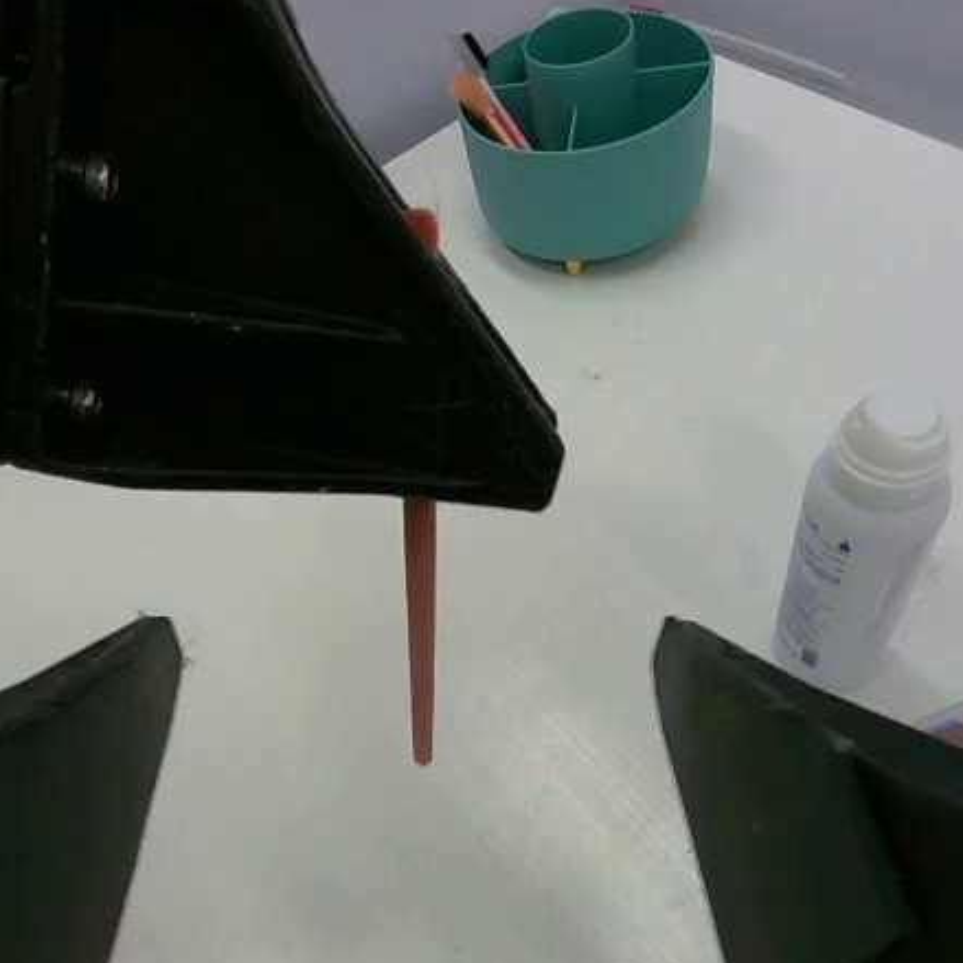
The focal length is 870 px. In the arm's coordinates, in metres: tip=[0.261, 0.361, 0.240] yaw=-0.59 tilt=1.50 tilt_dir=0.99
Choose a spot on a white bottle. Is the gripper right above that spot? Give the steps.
White bottle: at (874, 510)
Where the gripper would land: (546, 929)
Error right in the image ≈ 0.121 m
Error up in the image ≈ 0.088 m
Image right, in the arm's axes = (cos(yaw), sin(yaw)) = (cos(-0.59), sin(-0.59)) = (0.831, -0.556)
Image up, in the arm's axes = (-sin(yaw), cos(yaw)) = (0.556, 0.831)
Move = error right · image right + error up · image up = 0.121 · (0.831, -0.556) + 0.088 · (0.556, 0.831) = (0.149, 0.006) m
Goal = tip + move = (0.261, 0.361) + (0.149, 0.006) = (0.410, 0.367) m
Distance to move = √(0.149² + 0.006²) = 0.149 m
Lined up (within 0.02 m)? 0.149 ≥ 0.02, so no
